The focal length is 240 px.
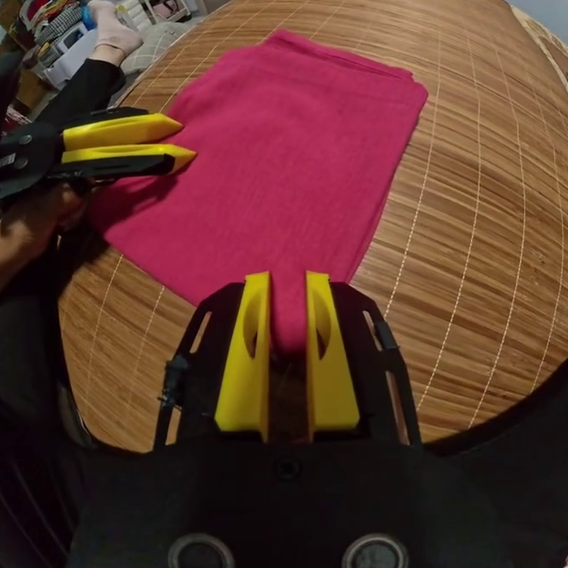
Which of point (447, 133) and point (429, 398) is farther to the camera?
point (447, 133)

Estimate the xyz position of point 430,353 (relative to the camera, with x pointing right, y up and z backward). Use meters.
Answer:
(0.141, -0.066, -0.199)

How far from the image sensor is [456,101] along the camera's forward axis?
0.23 metres

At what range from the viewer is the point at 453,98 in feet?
0.76

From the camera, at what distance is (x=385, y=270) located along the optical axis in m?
0.21

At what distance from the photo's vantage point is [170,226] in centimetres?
23.9

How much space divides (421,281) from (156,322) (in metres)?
0.28

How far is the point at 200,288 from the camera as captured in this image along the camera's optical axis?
22.7 centimetres

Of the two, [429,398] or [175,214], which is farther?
[175,214]

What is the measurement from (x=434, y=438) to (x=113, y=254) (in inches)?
16.83

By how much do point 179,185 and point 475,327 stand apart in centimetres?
35.1

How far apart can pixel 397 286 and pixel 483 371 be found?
13.5 cm

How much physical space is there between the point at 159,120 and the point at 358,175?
23.7 centimetres

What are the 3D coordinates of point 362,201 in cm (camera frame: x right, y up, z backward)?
(7.5, 7.9, -21.4)

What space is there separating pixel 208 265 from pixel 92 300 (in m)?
0.19

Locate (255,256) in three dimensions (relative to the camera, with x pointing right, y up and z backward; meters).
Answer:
(-0.026, 0.026, -0.221)

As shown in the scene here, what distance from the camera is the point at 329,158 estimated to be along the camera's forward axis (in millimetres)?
222

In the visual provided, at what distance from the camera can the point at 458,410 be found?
0.18m

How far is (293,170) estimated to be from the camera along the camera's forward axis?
226 millimetres

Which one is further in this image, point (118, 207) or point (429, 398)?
point (118, 207)

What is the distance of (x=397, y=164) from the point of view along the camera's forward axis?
22.3 cm
